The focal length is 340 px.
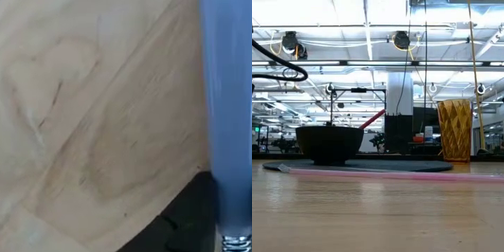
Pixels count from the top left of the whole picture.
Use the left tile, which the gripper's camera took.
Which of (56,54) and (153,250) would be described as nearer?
(153,250)

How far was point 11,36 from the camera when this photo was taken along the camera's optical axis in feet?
0.315

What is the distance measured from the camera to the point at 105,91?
0.096 meters

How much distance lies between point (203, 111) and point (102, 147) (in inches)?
1.19

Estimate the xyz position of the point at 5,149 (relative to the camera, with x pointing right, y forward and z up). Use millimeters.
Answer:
(-33, 105, -7)

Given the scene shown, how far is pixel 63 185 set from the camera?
0.344ft

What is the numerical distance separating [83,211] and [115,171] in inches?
0.64

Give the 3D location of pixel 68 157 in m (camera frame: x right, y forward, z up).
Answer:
(-0.016, 0.102, -0.009)

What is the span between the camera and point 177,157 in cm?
9.7

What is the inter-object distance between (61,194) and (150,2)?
60mm

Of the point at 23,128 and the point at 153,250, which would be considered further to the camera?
the point at 23,128

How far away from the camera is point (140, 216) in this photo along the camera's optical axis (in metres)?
0.103

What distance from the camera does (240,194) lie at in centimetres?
9.1

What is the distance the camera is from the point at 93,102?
0.318ft

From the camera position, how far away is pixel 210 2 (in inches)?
3.08

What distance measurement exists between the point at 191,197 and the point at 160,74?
0.108 feet

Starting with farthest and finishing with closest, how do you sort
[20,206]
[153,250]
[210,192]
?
[20,206], [210,192], [153,250]

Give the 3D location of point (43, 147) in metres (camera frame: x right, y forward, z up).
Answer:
(-0.022, 0.103, -0.006)

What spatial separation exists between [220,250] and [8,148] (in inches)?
2.67

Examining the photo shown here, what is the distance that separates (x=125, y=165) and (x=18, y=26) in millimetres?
46

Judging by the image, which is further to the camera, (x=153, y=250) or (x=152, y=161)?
(x=152, y=161)

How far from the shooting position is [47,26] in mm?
94

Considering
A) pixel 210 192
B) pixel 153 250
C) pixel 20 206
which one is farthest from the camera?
pixel 20 206
